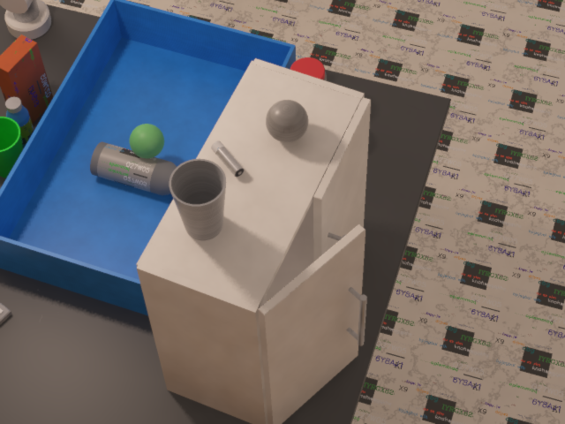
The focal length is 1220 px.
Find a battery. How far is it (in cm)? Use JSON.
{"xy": [227, 158], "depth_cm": 187.9}
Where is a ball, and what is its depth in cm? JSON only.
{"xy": [146, 140], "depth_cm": 230.8}
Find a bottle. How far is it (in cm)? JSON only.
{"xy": [131, 169], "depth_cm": 234.2}
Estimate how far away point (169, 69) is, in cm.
255.2
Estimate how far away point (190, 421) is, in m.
2.130
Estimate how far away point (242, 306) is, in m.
1.760
